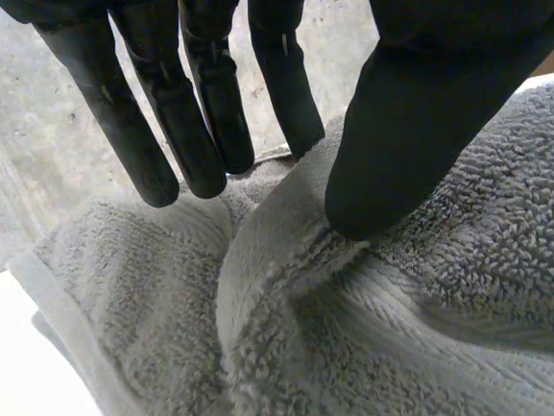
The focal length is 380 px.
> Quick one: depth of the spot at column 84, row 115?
50.6 cm.
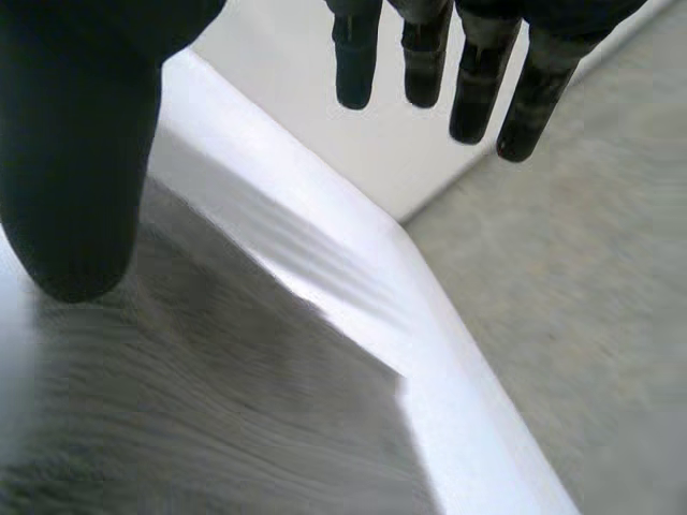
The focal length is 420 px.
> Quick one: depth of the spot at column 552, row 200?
70.3 cm.
